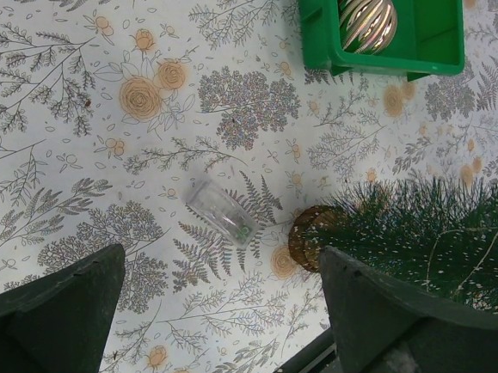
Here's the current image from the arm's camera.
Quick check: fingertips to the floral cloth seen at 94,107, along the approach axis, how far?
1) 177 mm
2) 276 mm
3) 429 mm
1)
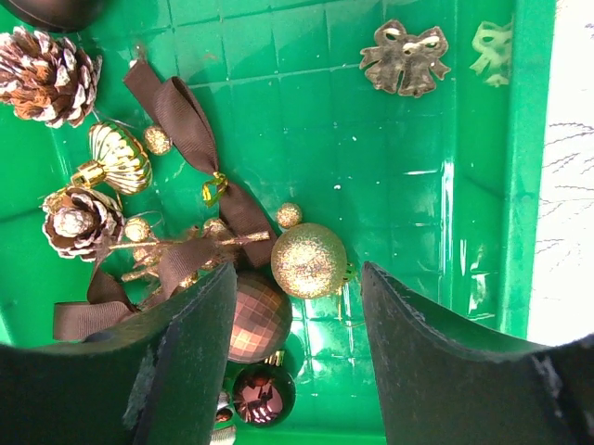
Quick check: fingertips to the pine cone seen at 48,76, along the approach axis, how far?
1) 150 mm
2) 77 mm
2)
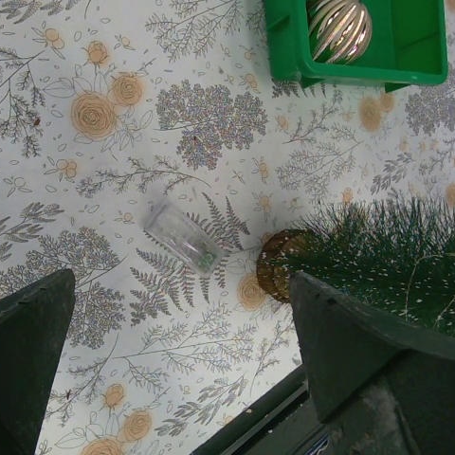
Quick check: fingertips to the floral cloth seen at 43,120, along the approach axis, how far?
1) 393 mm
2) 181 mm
2)
